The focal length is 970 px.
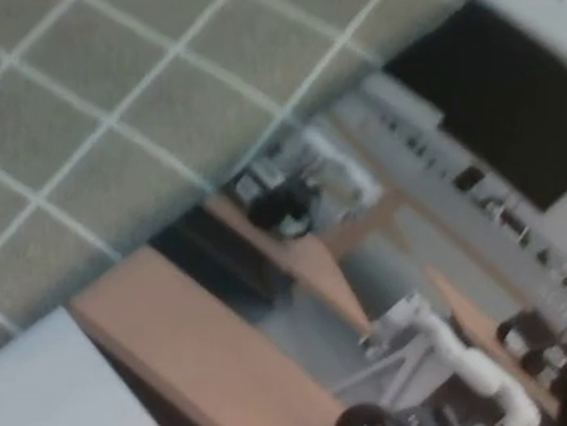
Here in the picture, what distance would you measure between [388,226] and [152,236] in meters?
0.079

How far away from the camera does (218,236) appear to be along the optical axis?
314 millimetres

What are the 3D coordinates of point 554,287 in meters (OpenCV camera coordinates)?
(0.084, 0.023, 0.307)

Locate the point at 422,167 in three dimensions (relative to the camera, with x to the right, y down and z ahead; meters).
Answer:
(0.046, -0.015, 0.323)

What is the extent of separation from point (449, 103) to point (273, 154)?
0.207 ft

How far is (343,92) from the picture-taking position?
34.9 cm

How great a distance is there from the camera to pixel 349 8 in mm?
365

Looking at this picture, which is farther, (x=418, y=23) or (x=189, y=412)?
(x=418, y=23)

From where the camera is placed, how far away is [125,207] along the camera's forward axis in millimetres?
331

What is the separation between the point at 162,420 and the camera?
0.940 feet

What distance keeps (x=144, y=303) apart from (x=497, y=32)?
158 mm

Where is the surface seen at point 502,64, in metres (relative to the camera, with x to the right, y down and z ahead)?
(0.076, -0.052, 0.341)

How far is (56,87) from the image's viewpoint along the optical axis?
35.1 cm

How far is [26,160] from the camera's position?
13.34 inches

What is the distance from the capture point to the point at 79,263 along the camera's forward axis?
323mm

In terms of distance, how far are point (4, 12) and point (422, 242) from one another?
18.2 centimetres

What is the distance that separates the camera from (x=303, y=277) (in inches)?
12.04

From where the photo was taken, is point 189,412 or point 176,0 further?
point 176,0

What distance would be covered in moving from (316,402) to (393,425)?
0.076 feet

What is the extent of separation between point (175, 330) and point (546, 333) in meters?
0.113
